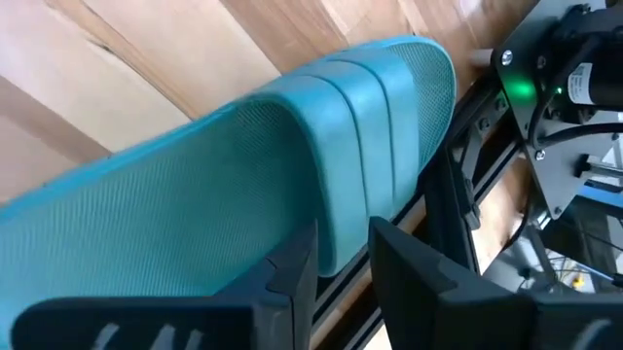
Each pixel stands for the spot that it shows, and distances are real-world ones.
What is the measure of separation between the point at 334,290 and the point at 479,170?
153 mm

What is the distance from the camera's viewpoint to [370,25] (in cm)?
19.8

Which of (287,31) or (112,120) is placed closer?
(112,120)

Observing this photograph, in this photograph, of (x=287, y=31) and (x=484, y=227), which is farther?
(x=484, y=227)

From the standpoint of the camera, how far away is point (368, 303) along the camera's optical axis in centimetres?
24.6

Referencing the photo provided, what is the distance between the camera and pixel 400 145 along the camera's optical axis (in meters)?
0.16

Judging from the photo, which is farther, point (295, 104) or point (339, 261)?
point (339, 261)

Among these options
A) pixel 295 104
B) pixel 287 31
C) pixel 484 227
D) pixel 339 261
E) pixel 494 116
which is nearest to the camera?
pixel 295 104

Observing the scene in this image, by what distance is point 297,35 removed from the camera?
0.588ft

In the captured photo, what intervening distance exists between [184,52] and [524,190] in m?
0.33

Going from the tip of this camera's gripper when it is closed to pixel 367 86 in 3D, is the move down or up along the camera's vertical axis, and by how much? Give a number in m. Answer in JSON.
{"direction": "up", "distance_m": 0.059}

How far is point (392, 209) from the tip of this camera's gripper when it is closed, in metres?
0.07

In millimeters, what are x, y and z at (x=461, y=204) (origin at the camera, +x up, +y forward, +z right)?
(-18, 192, 89)

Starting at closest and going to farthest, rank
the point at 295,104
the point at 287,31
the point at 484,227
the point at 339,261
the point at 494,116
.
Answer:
1. the point at 295,104
2. the point at 339,261
3. the point at 287,31
4. the point at 494,116
5. the point at 484,227

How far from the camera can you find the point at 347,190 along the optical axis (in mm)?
140

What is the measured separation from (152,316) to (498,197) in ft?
1.09

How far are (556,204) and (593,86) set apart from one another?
0.15 metres

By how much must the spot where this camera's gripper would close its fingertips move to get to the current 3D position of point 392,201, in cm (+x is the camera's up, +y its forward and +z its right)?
(0.4, 6.0, 3.0)

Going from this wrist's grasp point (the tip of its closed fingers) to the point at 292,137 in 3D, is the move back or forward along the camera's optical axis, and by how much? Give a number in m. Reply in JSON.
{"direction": "forward", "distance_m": 0.048}

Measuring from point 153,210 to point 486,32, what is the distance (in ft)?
0.86

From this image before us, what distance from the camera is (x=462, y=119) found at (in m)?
0.23

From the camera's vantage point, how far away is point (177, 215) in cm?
15.3

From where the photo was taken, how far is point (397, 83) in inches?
6.00

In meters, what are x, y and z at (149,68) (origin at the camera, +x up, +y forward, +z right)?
(0.052, 0.151, -0.081)

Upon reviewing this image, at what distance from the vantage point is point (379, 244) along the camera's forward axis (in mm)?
93

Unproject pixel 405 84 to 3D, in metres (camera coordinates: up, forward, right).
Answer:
(0.045, 0.156, 0.044)

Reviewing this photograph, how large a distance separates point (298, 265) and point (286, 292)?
0.036 ft
